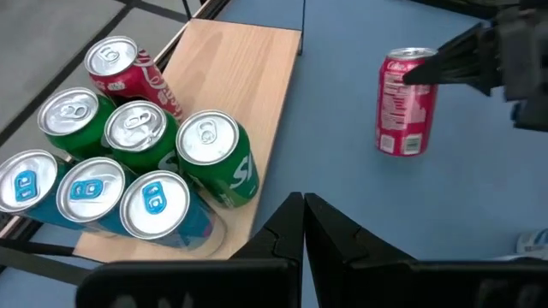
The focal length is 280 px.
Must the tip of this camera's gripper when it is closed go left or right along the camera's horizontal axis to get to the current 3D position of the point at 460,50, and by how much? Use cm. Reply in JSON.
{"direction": "right", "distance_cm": 14.9}

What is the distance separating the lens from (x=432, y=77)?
265 millimetres

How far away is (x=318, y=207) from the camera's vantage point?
9.0cm

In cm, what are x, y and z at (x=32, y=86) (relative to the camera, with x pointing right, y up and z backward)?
(-138.1, 39.4, -155.3)

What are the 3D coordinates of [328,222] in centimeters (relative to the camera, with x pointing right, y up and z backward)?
(1.5, -1.8, -7.8)

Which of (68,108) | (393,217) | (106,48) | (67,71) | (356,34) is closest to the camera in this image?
(68,108)

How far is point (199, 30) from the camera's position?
47.2 cm

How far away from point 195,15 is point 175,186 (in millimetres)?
432

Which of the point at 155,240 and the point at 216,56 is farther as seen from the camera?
the point at 216,56

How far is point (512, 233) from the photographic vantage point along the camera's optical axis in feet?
1.159

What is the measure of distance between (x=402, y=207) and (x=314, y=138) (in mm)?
157

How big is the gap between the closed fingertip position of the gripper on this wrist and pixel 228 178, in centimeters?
15.2

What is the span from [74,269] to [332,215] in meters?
0.193

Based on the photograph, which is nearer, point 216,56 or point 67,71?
point 216,56

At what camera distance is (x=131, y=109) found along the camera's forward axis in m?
0.256

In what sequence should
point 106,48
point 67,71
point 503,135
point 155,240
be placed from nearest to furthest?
point 155,240
point 106,48
point 503,135
point 67,71

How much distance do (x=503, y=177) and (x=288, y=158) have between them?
0.301 meters

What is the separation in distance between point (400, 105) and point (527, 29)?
0.389 ft

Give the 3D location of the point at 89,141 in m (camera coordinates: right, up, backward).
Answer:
(-0.175, 0.014, -0.258)

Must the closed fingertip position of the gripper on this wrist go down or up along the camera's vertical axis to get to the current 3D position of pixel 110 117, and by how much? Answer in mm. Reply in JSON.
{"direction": "up", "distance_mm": 55}

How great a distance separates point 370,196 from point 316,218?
12.82 inches

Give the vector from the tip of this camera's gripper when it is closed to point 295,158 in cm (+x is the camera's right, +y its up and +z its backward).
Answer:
(1.8, 1.6, -30.3)

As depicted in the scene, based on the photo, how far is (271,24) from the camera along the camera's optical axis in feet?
1.711

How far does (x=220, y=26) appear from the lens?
473 millimetres

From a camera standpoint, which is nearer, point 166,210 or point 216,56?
point 166,210

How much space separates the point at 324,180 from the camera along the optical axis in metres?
0.397

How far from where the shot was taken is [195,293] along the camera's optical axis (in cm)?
3.6
